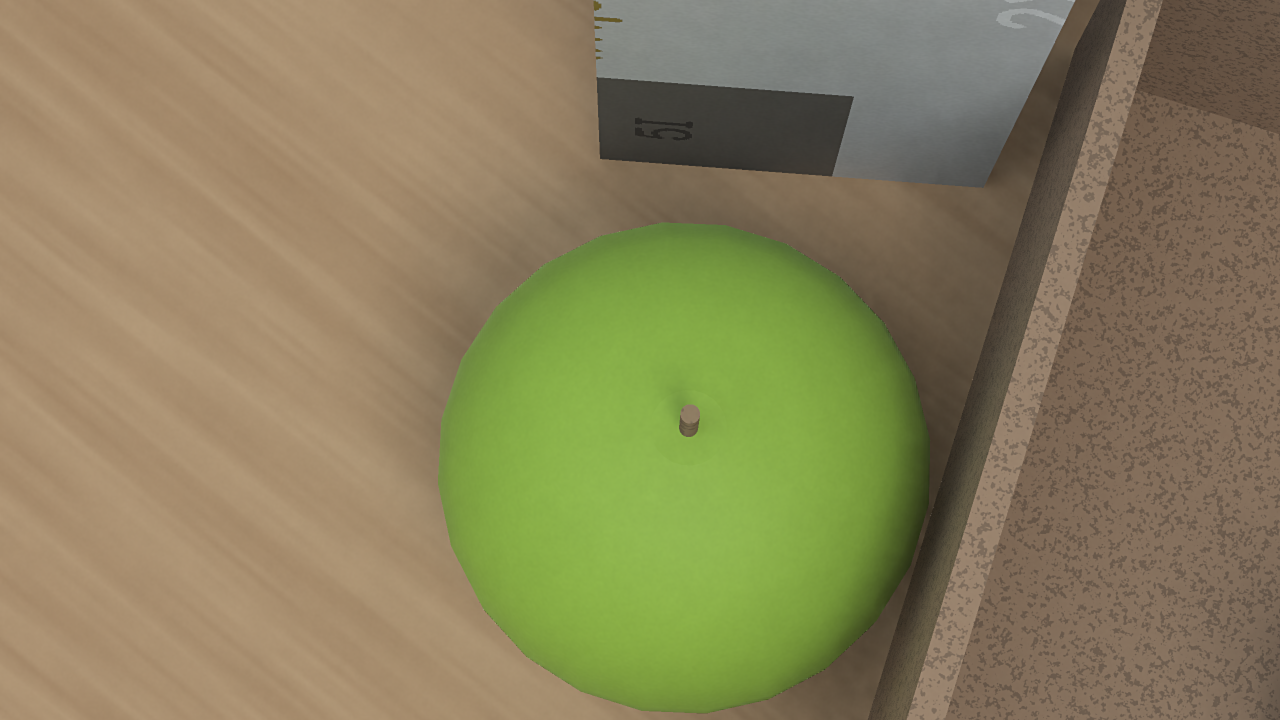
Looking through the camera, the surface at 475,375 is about 0.37 m away.
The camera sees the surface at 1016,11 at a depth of 0.35 m.
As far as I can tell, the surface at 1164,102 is 0.43 m from the camera.
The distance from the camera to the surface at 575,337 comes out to 0.36 m.
